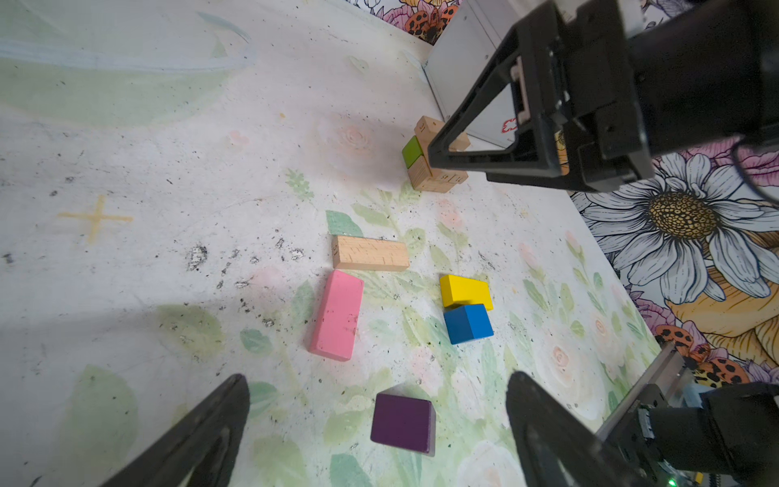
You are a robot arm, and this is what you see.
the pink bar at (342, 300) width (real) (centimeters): 3.0
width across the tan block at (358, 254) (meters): 0.027
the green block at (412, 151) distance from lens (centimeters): 35.6
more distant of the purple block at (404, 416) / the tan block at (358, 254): tan block
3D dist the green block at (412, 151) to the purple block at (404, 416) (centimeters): 27.5
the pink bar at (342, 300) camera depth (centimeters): 21.5
